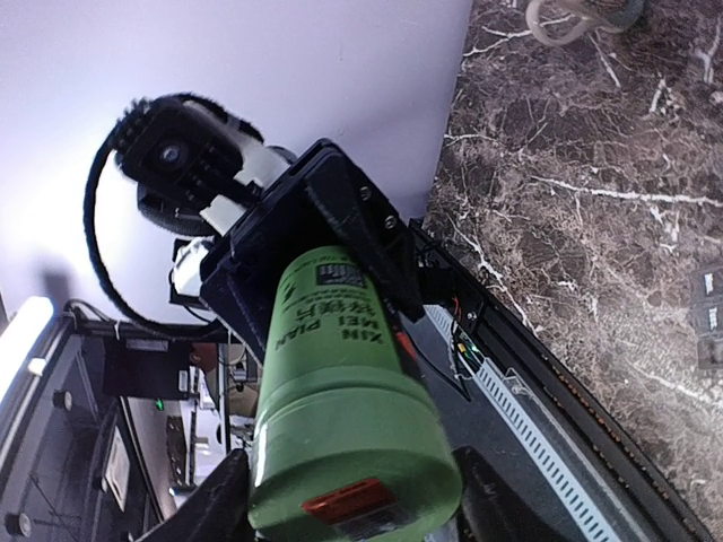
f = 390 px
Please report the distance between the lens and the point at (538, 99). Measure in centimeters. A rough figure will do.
45 centimeters.
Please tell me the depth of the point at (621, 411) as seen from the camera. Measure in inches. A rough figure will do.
12 inches.
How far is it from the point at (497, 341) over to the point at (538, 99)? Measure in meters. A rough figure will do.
0.34 meters.
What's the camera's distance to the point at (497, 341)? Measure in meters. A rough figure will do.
0.52 meters.
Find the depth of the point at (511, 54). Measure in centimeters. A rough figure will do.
49 centimeters.
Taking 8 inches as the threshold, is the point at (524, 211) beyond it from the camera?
Yep.
